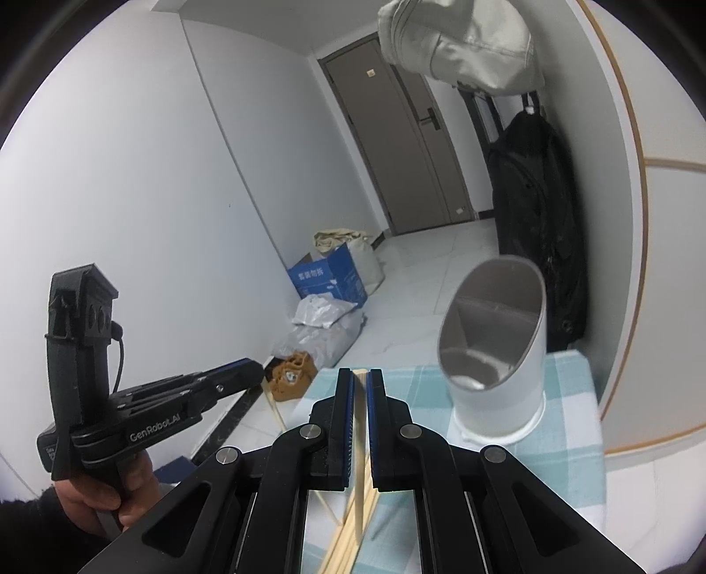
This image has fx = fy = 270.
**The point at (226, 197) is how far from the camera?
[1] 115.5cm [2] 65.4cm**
1

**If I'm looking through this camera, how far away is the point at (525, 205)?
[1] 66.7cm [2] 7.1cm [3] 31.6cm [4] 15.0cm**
3

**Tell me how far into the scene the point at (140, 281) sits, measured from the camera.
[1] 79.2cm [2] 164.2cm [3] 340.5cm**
1

